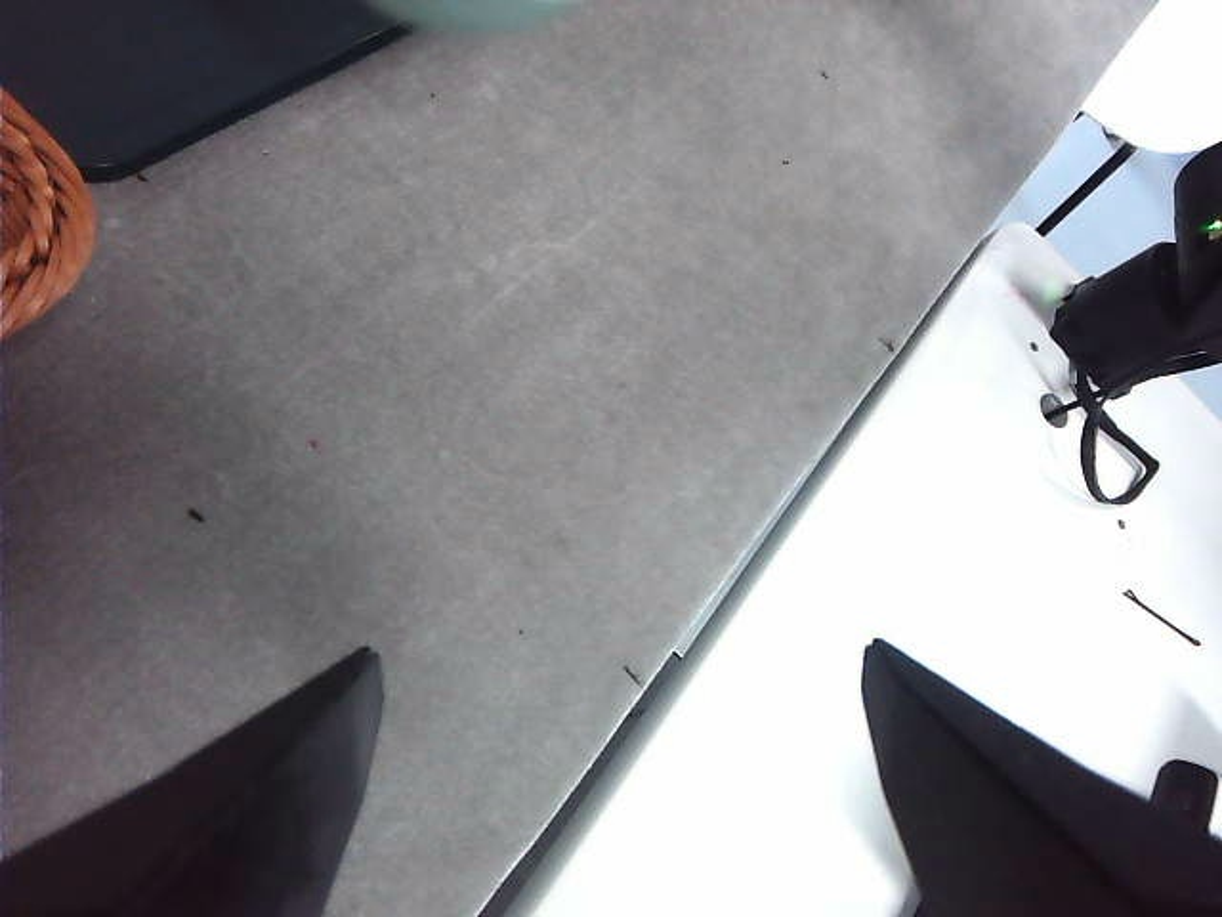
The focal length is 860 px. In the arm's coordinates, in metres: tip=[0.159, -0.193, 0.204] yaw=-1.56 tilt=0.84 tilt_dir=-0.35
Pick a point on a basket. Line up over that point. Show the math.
Basket: pixel (48, 220)
Going straight down, the gripper lands at: (416, 767)
Error right in the picture ≈ -0.119 m
Error up in the picture ≈ 0.124 m
Picture right, in the arm's axes = (cos(yaw), sin(yaw)) = (cos(-1.56), sin(-1.56)) = (0.011, -1.000)
Picture up, in the arm's axes = (-sin(yaw), cos(yaw)) = (1.000, 0.011)
Move = error right × picture right + error up × picture up = -0.119 × (0.011, -1.000) + 0.124 × (1.000, 0.011) = (0.123, 0.120) m
New position = tip + move = (0.159, -0.193) + (0.123, 0.120) = (0.282, -0.073) m
Distance to move = √(0.123² + 0.120²) = 0.172 m
Lined up already (within 0.02 m)? 0.172 ≥ 0.02, so no
